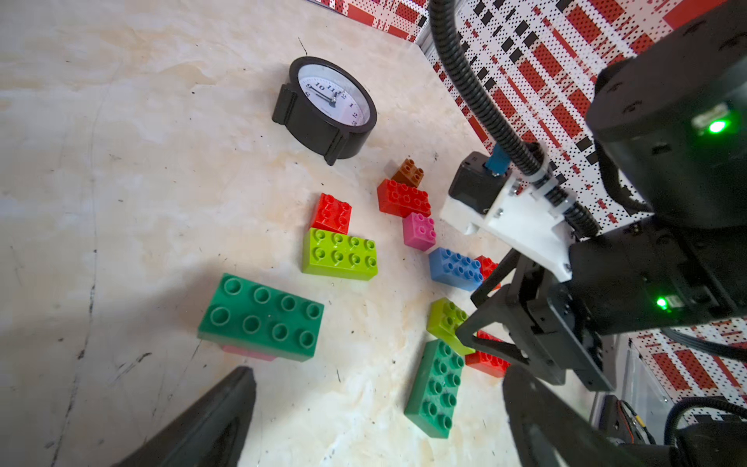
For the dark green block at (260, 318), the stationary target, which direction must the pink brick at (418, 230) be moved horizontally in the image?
left

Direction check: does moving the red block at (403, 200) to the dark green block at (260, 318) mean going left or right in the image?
left

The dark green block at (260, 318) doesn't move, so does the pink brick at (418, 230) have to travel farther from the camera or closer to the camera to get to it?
closer

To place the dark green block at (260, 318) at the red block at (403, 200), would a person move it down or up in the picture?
up

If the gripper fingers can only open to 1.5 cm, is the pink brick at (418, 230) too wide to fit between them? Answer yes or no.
yes

